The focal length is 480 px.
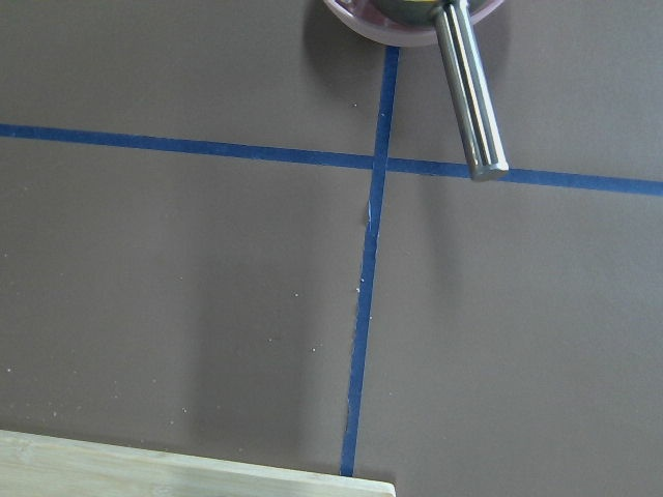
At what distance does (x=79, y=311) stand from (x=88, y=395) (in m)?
0.066

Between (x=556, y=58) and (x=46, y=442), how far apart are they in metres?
0.473

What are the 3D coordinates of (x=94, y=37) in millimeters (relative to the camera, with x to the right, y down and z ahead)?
(-185, -162, 370)

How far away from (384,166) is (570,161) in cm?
13.2

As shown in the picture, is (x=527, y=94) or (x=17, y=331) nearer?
(x=527, y=94)

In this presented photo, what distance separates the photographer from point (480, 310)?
34.9 centimetres

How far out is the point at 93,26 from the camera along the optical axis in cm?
37.1

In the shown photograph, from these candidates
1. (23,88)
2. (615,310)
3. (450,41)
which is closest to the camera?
(450,41)

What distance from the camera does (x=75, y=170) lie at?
372mm

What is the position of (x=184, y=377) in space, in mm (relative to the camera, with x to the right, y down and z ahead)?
(-113, 100, 367)

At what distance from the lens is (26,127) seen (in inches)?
14.78

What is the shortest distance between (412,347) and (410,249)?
72 millimetres

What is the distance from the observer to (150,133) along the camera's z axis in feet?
1.205

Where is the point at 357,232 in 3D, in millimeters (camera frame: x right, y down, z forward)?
(19, -11, 355)

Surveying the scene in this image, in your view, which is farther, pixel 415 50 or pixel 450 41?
pixel 415 50

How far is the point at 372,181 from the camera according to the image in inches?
13.94

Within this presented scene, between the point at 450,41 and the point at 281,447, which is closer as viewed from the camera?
the point at 450,41

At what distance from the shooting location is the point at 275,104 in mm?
359

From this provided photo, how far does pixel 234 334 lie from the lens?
14.31 inches

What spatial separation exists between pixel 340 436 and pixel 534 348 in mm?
156

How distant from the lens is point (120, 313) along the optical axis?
371 mm

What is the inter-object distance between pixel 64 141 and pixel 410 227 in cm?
27.6

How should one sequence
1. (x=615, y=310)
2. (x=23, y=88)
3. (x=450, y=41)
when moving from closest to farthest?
(x=450, y=41) < (x=615, y=310) < (x=23, y=88)
